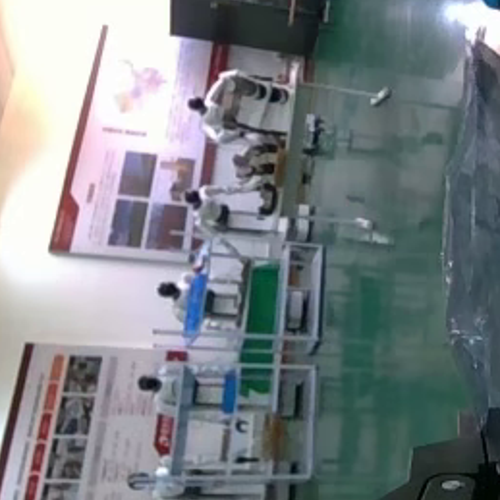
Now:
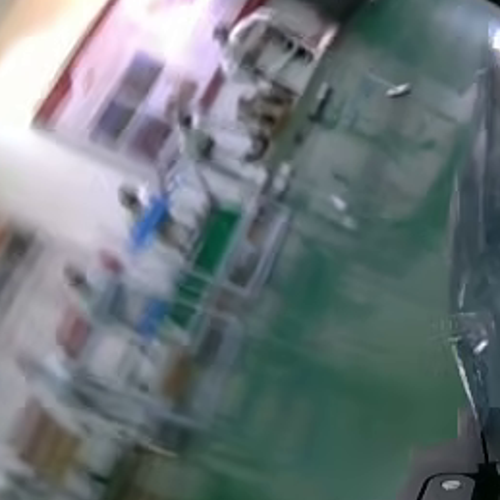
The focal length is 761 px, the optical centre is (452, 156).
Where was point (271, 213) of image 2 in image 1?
[304, 255]
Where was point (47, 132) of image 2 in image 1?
[68, 255]
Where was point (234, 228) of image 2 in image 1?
[278, 282]
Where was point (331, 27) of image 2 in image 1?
[295, 60]
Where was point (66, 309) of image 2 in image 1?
[148, 414]
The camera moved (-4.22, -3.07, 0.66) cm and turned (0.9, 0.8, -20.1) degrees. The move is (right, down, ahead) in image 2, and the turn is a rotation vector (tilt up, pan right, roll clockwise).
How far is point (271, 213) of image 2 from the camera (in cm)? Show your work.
Match in image 1: (304, 255)
Lens distortion: small
Corrected for the turn = (304, 255) rotated by (-0.9, -0.8, 20.1) degrees = (266, 208)
Parallax in x = 266 − 271 = -5 px, too small to triangulate
Estimated depth ≈ 660.1 cm
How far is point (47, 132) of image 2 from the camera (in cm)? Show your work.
Match in image 1: (68, 255)
Lens distortion: small
Corrected for the turn = (68, 255) rotated by (-0.9, -0.8, 20.1) degrees = (42, 127)
Parallax in x = 42 − 47 = -5 px, too small to triangulate
Estimated depth ≈ 655.4 cm
